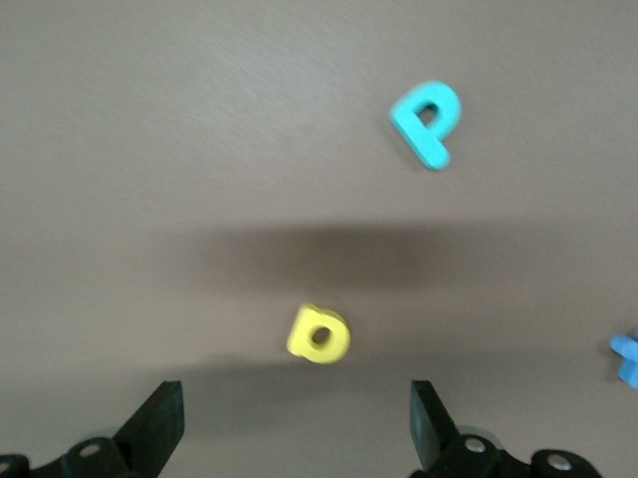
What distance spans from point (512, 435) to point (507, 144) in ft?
0.469

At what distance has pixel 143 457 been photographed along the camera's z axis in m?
0.116

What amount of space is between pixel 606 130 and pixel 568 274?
0.212 ft

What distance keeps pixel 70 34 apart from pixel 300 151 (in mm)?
106

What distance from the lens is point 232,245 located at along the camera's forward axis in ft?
0.575

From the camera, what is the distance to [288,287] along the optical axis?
0.587 feet

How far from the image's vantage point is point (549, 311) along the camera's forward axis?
0.592 feet

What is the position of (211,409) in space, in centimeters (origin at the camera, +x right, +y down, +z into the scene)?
(-5.5, 8.3, 19.1)

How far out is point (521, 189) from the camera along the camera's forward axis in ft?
0.557

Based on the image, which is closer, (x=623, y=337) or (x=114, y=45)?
(x=114, y=45)

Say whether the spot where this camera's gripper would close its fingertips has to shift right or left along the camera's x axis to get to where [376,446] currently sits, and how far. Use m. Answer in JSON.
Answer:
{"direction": "right", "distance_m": 0.038}

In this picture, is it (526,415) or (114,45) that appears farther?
(526,415)

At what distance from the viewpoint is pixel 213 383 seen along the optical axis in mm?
188

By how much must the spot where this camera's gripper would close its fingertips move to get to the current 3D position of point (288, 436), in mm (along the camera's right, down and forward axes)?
(-7, 35, 29)

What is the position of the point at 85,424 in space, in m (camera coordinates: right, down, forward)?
(-0.119, 0.092, 0.193)

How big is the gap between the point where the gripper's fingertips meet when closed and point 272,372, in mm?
27

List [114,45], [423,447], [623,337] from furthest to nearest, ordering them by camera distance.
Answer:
[623,337] → [114,45] → [423,447]

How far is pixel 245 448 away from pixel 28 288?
0.130 metres

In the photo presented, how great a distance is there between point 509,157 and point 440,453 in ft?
0.402

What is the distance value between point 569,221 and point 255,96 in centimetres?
14.9

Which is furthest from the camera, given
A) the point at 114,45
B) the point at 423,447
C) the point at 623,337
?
the point at 623,337

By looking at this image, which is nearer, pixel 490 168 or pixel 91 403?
pixel 490 168

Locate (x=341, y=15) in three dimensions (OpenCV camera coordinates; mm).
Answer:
(8, -93, 157)

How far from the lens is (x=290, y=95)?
0.163m

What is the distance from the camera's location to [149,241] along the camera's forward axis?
6.89 inches

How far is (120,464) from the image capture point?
0.314ft

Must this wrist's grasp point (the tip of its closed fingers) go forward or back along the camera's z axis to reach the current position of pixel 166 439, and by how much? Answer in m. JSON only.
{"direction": "back", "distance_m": 0.031}
